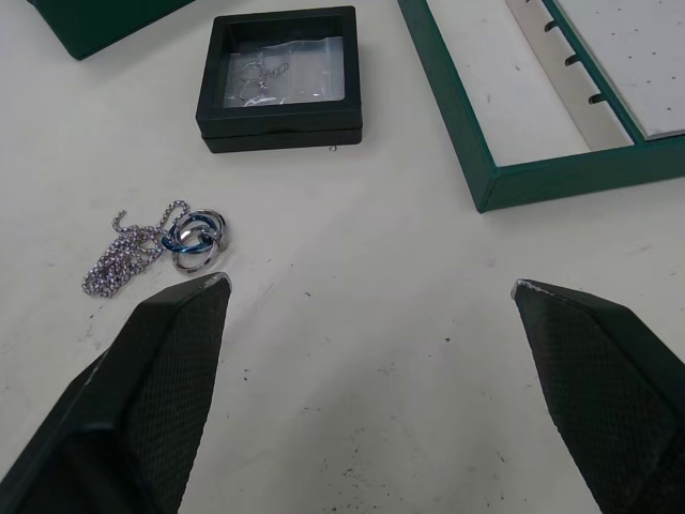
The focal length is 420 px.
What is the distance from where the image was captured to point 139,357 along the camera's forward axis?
0.06m

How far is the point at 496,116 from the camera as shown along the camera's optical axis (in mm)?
183

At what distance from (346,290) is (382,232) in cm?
2.8

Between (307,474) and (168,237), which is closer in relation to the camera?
(307,474)

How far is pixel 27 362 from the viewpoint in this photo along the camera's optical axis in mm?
150

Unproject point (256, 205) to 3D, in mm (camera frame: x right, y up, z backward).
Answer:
(-35, 21, -172)

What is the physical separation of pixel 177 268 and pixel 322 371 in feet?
0.23

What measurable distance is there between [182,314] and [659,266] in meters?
0.17

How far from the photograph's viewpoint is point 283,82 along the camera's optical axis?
192 mm

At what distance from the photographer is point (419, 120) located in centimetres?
18.9

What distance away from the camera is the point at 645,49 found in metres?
0.17

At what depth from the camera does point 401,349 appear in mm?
142

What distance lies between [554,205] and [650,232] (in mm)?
36

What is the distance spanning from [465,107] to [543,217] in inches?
2.06

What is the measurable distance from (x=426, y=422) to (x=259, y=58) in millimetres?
176

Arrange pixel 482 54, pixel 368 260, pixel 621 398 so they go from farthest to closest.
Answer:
pixel 482 54 > pixel 368 260 > pixel 621 398

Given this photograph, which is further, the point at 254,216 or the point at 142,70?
the point at 142,70

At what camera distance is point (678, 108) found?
0.15m

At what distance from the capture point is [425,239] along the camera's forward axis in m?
0.16

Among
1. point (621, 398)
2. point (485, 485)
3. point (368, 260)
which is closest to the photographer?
point (621, 398)

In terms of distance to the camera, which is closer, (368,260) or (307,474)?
(307,474)

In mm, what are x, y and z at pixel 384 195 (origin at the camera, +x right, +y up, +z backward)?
(18, 25, -172)

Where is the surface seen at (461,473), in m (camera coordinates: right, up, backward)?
(0.036, -0.065, -0.124)
